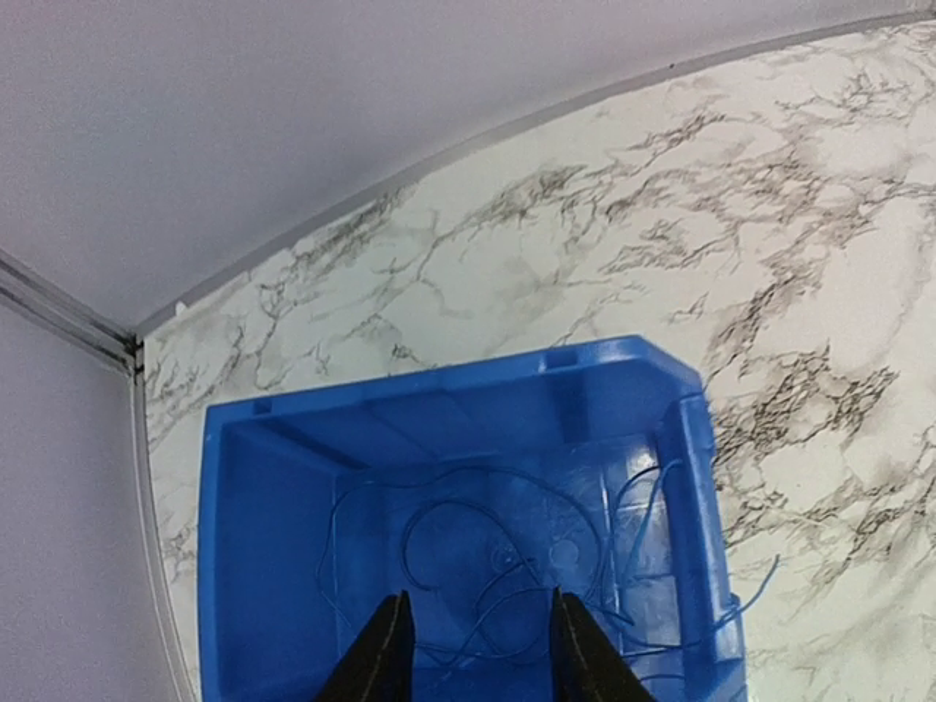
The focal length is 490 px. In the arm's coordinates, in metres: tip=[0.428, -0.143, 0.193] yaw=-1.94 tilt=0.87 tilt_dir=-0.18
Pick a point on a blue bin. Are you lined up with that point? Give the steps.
Blue bin: pixel (470, 489)
Spot straight below the gripper: (555, 585)
Error right in the picture ≈ -0.047 m
Error up in the picture ≈ 0.058 m
Picture right, in the arm's axes = (cos(yaw), sin(yaw)) = (cos(-1.94), sin(-1.94)) = (-0.361, -0.933)
Picture up, in the arm's axes = (-sin(yaw), cos(yaw)) = (0.933, -0.361)
Move = error right × picture right + error up × picture up = -0.047 × (-0.361, -0.933) + 0.058 × (0.933, -0.361) = (0.071, 0.023) m
Target = tip + move = (0.428, -0.143) + (0.071, 0.023) = (0.499, -0.120) m
Distance to move = √(0.071² + 0.023²) = 0.075 m
Lined up (within 0.02 m)? 0.075 ≥ 0.02, so no
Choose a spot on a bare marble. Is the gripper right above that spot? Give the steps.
Bare marble: pixel (736, 212)
Spot straight below the gripper: (555, 585)
Error right in the picture ≈ 0.154 m
Error up in the picture ≈ 0.237 m
Picture right, in the arm's axes = (cos(yaw), sin(yaw)) = (cos(-1.94), sin(-1.94)) = (-0.361, -0.933)
Picture up, in the arm's axes = (-sin(yaw), cos(yaw)) = (0.933, -0.361)
Move = error right × picture right + error up × picture up = 0.154 × (-0.361, -0.933) + 0.237 × (0.933, -0.361) = (0.166, -0.229) m
Target = tip + move = (0.428, -0.143) + (0.166, -0.229) = (0.594, -0.372) m
Distance to move = √(0.166² + (-0.229)²) = 0.283 m
Lined up (within 0.02 m)? 0.283 ≥ 0.02, so no
